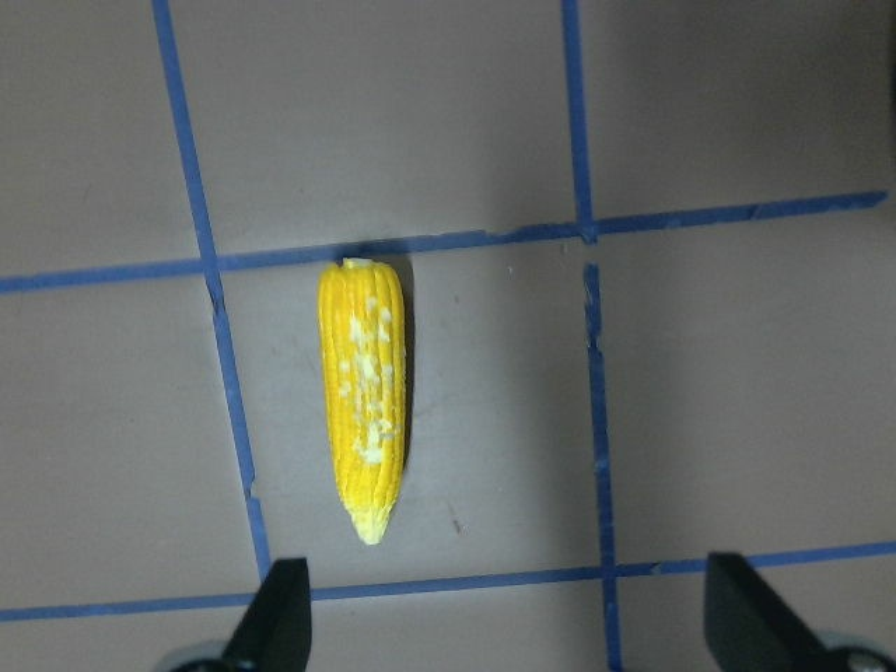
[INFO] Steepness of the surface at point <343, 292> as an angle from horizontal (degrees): 19°
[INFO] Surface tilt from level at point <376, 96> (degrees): 0°
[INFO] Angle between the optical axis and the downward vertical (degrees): 13°
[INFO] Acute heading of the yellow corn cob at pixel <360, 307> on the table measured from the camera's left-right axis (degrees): 90°
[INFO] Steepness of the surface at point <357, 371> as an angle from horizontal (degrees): 2°
